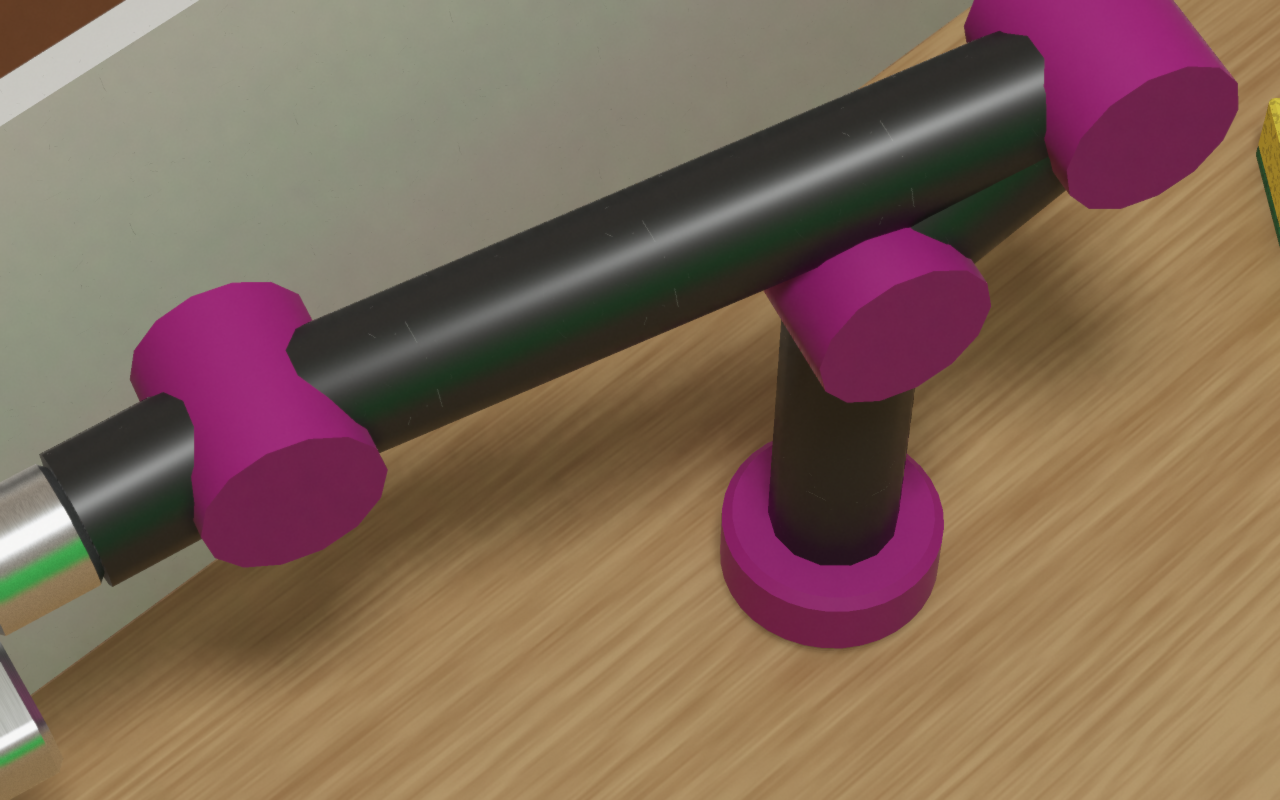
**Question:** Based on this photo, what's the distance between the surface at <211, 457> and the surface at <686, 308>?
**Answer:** about 0.168 m

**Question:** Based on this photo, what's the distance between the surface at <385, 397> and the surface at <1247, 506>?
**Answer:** about 0.405 m

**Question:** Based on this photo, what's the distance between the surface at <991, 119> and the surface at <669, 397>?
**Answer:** about 0.292 m

